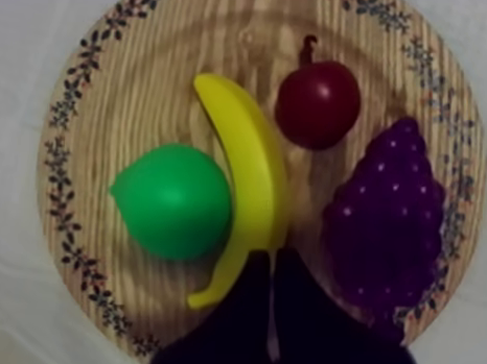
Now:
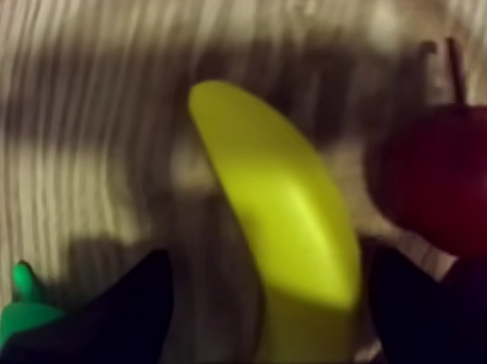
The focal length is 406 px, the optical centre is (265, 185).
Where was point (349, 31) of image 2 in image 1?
[269, 46]
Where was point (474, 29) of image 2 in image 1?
[334, 30]
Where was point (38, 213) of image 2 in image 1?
[120, 155]
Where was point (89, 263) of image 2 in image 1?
hidden
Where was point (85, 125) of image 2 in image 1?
[147, 106]
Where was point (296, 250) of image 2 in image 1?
[239, 129]
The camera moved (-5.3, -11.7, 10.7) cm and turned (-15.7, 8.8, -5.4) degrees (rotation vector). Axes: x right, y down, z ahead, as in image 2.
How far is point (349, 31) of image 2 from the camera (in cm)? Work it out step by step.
In image 1: (269, 46)
Lens distortion: too large to triangulate
Depth ~ 12.9 cm
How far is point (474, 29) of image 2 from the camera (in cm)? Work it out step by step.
In image 1: (334, 30)
Lens distortion: too large to triangulate
Depth ~ 12.6 cm
